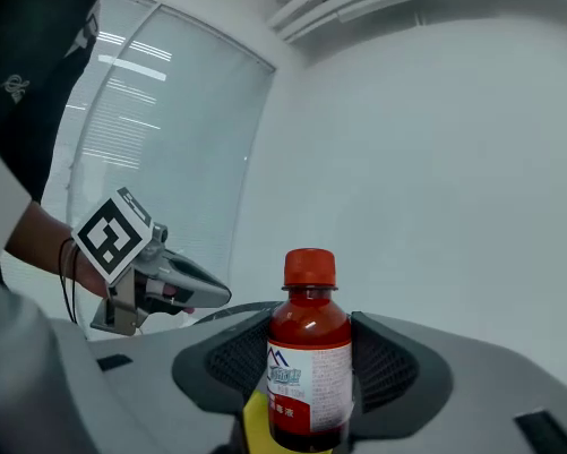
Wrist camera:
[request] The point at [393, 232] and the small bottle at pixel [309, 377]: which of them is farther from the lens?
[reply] The point at [393, 232].
